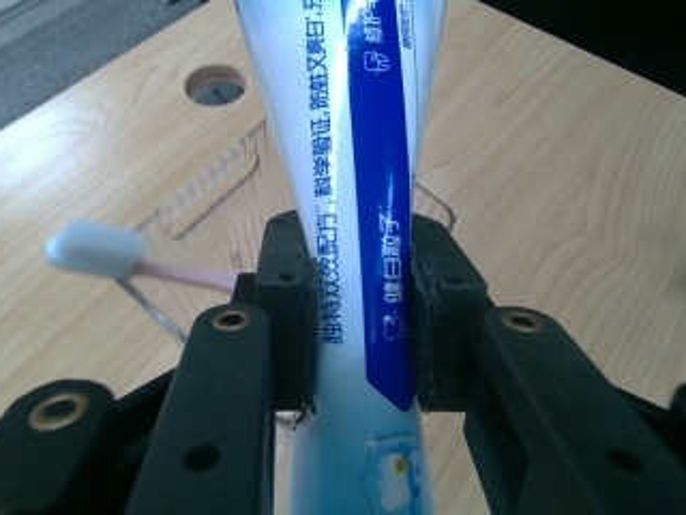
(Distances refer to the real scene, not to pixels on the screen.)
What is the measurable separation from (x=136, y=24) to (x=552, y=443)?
1545 mm

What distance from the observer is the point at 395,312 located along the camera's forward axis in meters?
0.090

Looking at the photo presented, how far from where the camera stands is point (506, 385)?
0.068 meters

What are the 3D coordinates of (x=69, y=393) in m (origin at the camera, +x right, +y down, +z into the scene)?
(-0.037, 0.018, 0.060)

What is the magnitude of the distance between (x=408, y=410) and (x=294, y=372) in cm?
2.3

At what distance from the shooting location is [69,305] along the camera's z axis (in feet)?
0.887

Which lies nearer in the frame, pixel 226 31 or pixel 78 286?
pixel 78 286

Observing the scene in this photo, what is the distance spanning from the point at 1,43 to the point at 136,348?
1411 millimetres

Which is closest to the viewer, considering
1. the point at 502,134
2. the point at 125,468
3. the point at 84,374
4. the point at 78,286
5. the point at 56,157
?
the point at 125,468

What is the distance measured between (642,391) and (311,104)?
277mm

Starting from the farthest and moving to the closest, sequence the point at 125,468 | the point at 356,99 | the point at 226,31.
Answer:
the point at 226,31 → the point at 356,99 → the point at 125,468

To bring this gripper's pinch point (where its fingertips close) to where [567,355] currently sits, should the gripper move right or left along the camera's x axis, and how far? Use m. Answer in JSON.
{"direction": "right", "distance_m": 0.028}

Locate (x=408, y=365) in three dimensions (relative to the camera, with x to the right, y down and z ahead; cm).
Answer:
(1.2, 2.1, 9.0)

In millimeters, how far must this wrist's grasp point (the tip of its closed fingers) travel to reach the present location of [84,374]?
214

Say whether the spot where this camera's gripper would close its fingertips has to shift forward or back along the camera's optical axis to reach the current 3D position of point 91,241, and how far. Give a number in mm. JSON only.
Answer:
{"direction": "forward", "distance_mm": 32}

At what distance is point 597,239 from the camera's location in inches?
12.76

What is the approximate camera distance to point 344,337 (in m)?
0.089

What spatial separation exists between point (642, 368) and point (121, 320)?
30.9 centimetres

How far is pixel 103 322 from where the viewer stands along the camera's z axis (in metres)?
0.267

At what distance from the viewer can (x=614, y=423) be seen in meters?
0.057

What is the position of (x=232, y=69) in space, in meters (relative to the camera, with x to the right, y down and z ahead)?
(-0.092, -0.156, 0.382)

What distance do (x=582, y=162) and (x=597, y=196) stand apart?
0.032m

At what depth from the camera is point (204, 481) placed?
4.8cm

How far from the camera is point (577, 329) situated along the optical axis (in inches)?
11.40

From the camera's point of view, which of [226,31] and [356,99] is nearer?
[356,99]

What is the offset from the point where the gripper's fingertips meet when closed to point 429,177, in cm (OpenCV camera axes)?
(5.8, -6.0, 22.7)

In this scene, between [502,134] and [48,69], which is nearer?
[502,134]
